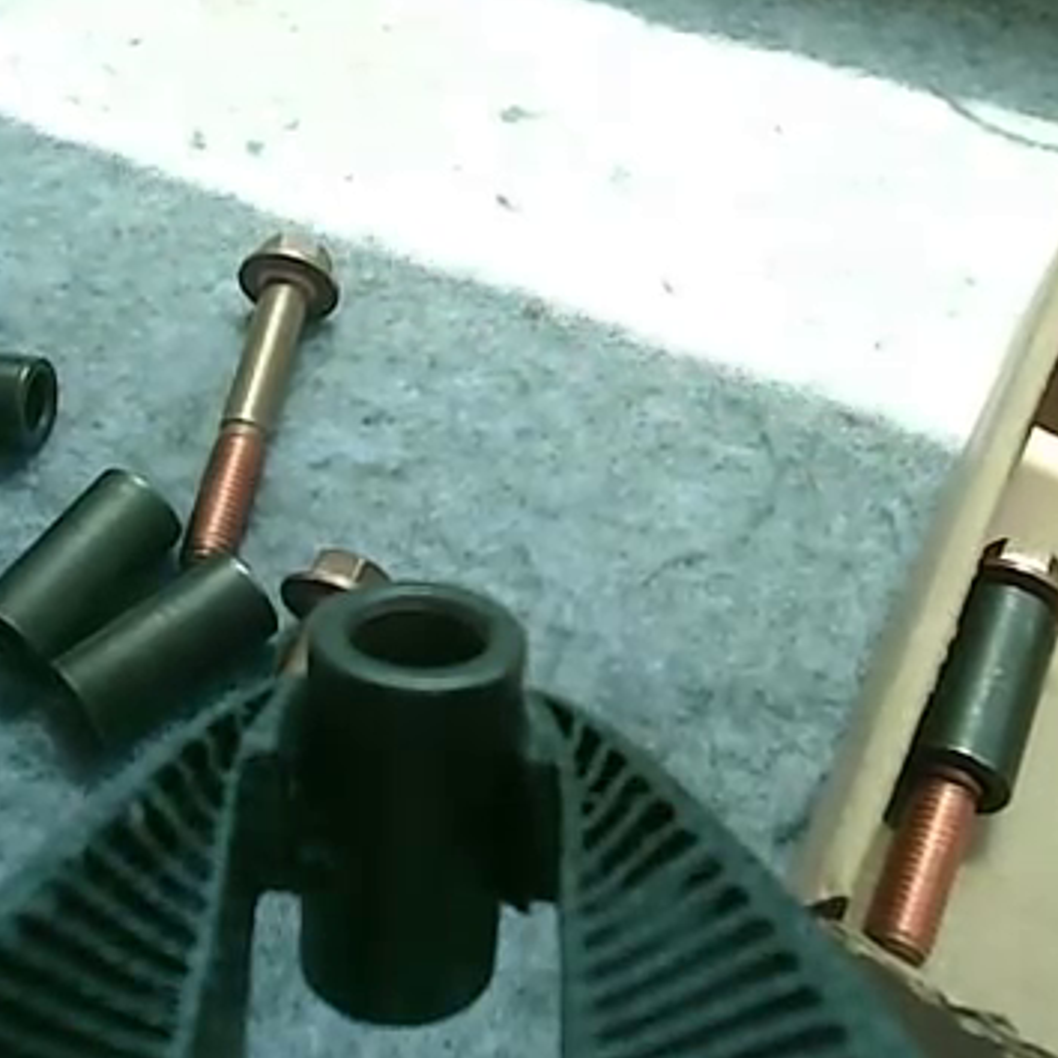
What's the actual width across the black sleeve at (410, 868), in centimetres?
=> around 2.0 cm
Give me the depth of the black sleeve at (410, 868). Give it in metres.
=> around 0.116 m
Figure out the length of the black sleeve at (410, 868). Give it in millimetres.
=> around 39 mm
